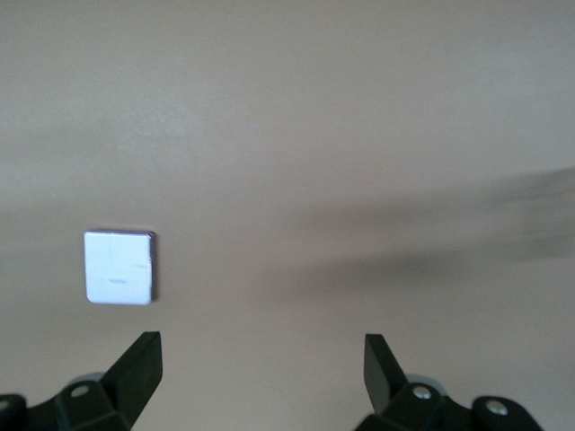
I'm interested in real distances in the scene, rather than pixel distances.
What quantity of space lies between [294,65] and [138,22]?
0.173 metres

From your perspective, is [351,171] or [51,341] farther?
[51,341]

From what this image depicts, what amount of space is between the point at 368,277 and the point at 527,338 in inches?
8.47

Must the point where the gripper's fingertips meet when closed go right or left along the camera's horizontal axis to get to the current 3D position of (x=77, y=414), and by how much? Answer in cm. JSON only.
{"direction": "left", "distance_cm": 4.9}

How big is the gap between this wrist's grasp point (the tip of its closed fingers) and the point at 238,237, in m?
0.251

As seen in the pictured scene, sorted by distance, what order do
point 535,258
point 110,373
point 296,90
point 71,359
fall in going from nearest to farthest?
point 110,373, point 296,90, point 535,258, point 71,359

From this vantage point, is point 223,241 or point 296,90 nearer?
point 296,90

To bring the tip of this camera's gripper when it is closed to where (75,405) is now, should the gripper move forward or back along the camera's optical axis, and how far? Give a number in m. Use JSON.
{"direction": "back", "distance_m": 0.064}

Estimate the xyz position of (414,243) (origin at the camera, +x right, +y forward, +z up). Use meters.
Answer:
(0.146, 0.407, -0.031)

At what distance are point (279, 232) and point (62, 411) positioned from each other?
31.5cm

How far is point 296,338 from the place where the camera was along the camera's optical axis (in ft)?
1.401

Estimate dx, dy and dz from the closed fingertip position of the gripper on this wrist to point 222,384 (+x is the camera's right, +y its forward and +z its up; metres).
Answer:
(-0.075, 0.274, -0.153)

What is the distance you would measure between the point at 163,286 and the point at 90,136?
0.192 m

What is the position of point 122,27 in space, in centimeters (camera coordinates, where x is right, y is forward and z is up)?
(-18.0, 37.0, 20.4)

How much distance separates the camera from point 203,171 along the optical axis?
0.395 meters

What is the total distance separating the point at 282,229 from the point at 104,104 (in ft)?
0.797

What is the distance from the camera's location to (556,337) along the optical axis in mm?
424

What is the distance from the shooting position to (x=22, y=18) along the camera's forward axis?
0.370 m

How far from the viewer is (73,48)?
374 millimetres

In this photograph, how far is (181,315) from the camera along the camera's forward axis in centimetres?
42.4

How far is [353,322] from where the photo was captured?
42.3 centimetres

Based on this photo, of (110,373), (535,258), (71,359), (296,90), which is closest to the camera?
(110,373)

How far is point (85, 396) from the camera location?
104 mm

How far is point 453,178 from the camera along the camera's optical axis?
394 mm

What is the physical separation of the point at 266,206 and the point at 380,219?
5.22 inches

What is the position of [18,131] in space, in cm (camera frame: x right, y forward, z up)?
(-30.7, 38.9, 9.7)

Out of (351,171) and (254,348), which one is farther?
(254,348)
